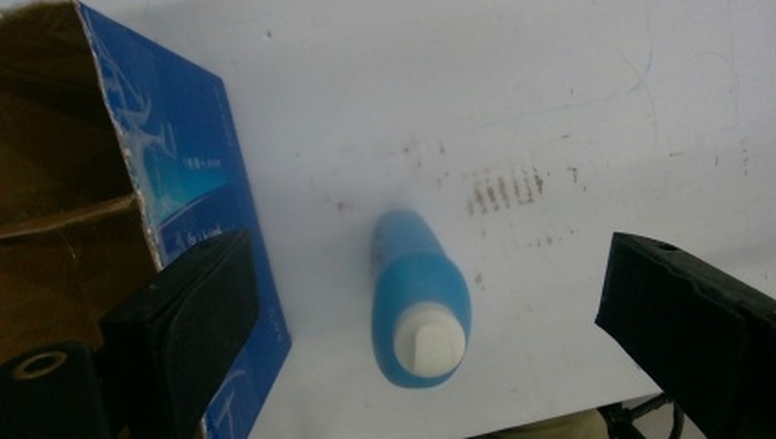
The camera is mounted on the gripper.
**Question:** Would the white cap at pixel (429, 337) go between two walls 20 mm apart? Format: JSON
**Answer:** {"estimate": false}

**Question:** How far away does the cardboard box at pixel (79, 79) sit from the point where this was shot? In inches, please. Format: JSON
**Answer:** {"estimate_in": 10.6}

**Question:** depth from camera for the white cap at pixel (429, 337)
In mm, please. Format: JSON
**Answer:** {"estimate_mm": 171}

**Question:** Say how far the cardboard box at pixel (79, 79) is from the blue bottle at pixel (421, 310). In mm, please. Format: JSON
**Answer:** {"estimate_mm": 279}

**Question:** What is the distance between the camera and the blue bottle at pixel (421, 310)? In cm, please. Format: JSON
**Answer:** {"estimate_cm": 18.1}

